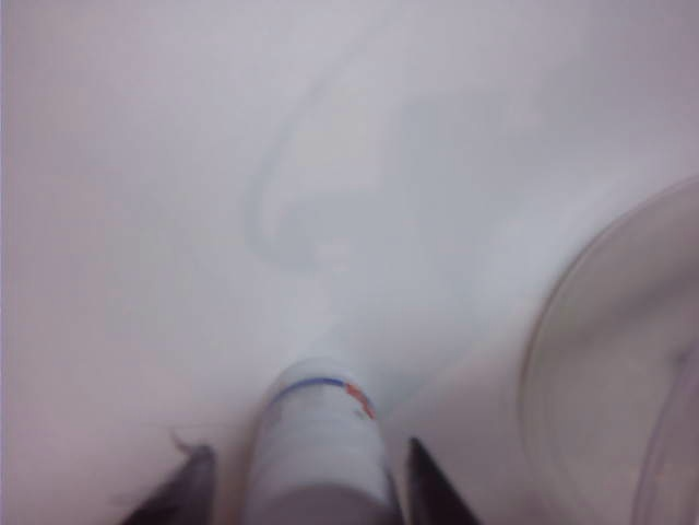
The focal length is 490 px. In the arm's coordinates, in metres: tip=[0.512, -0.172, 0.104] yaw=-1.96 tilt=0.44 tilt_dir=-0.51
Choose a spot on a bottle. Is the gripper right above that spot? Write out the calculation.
Bottle: at (322, 432)
Going straight down, the gripper lands at: (310, 462)
Offset right in the image: about 0.002 m
Offset up in the image: about 0.003 m
Image right, in the arm's axes = (cos(yaw), sin(yaw)) = (cos(-1.96), sin(-1.96)) = (-0.379, -0.925)
Image up, in the arm's axes = (-sin(yaw), cos(yaw)) = (0.925, -0.379)
Move = offset right * image right + offset up * image up = 0.002 * (-0.379, -0.925) + 0.003 * (0.925, -0.379) = (0.002, -0.003) m
Target = tip + move = (0.512, -0.172) + (0.002, -0.003) = (0.514, -0.175) m
Length of the move = sqrt(0.002^2 + (-0.003)^2) = 0.004 m
Lined up (within 0.02 m)? 0.004 < 0.02, so yes
